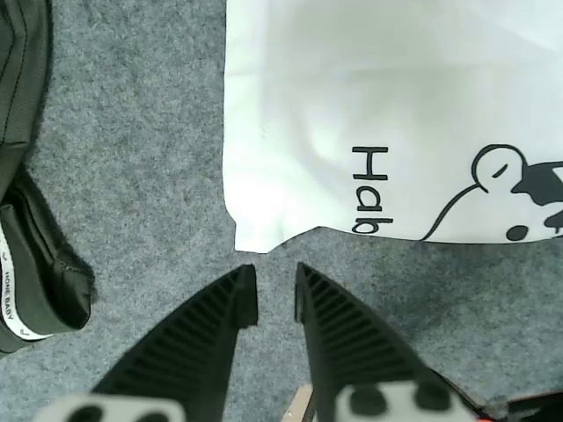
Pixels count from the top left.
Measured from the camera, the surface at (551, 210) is 21.3 cm away.
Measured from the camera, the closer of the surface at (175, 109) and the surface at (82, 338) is the surface at (175, 109).
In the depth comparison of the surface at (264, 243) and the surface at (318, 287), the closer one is the surface at (318, 287).
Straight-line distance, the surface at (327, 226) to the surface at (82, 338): 16.9 cm.
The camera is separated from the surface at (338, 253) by 22.7 cm.
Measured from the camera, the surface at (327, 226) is 21.9 cm away.
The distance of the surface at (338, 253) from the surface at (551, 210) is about 11.5 cm.
